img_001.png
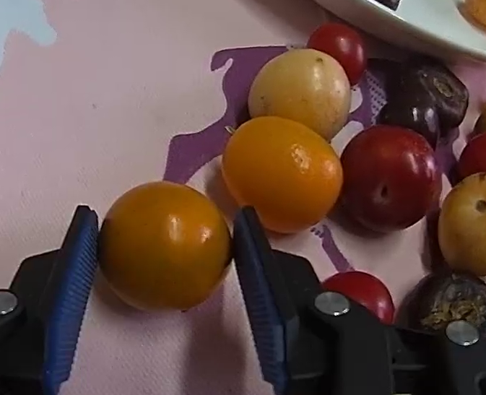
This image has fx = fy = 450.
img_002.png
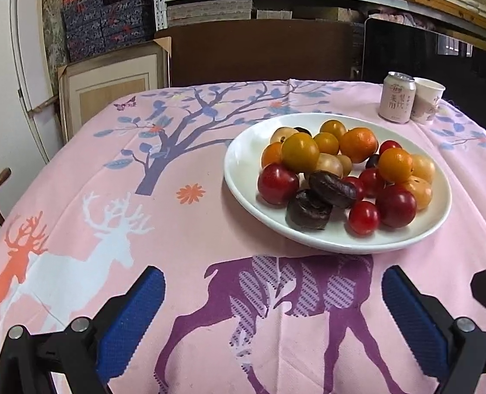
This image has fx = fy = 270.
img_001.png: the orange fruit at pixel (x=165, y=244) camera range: 109 millimeters
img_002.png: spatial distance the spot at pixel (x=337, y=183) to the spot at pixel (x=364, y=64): 1030 millimeters
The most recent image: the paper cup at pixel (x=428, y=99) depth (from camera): 392 millimeters
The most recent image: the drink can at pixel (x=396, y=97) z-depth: 400 millimeters
